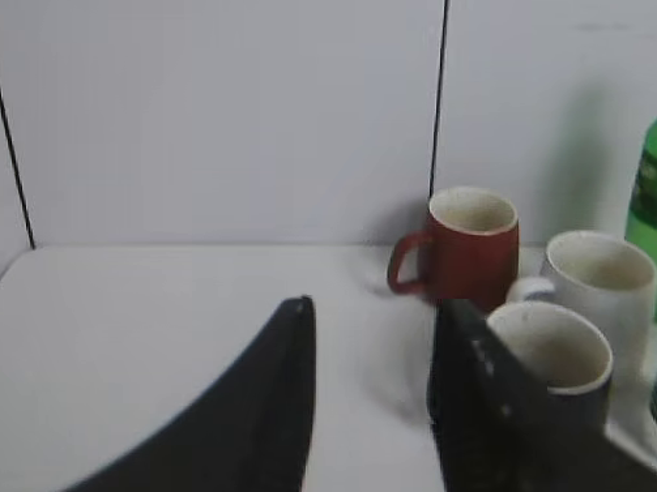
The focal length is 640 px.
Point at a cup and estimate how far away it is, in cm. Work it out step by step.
Position in the image: (468, 240)
Edge pixels: (404, 236), (517, 256)
Span in pixels = √((517 - 404)² + (256 - 236)²) = 115 px
True span ≈ 10.0 cm
Depth = focal length · true span / span in pixels = 640 · 10.0 / 115 = 55.7 cm
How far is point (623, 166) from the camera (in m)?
0.644
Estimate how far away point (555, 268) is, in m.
0.489
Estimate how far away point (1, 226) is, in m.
0.588
